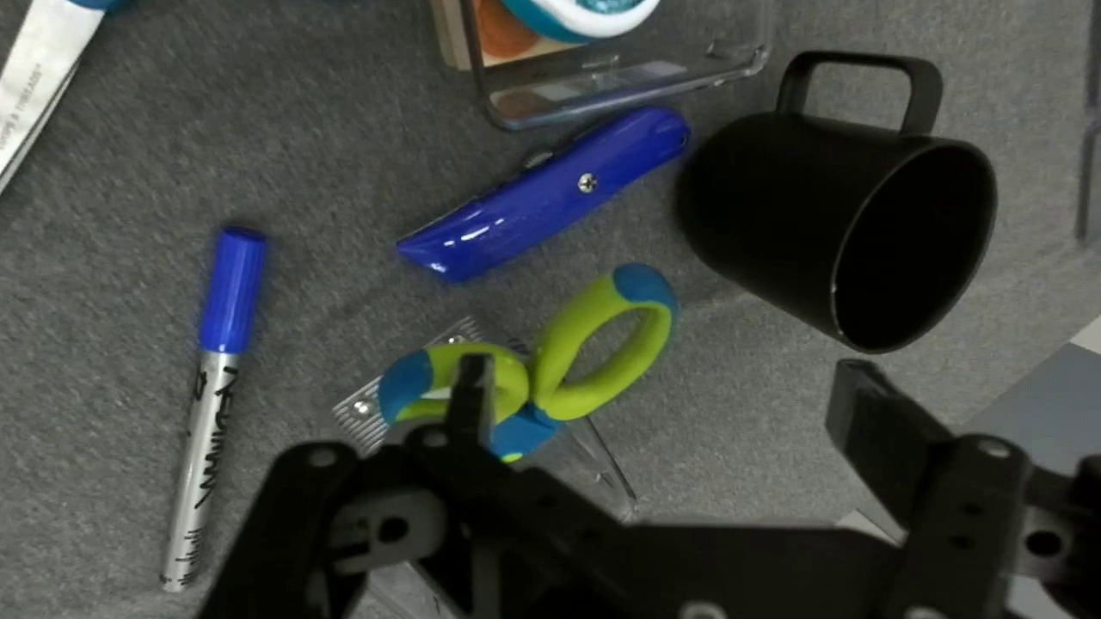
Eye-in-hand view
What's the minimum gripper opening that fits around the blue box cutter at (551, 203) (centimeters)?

Around 3.0 cm.

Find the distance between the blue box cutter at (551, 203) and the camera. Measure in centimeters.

Around 26.6 cm.

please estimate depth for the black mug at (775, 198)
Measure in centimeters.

Around 25.0 cm.

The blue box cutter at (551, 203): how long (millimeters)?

Around 131 mm.

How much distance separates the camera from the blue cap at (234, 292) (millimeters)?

Around 227 mm.

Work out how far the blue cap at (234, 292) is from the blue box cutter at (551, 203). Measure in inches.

Around 5.0 in.

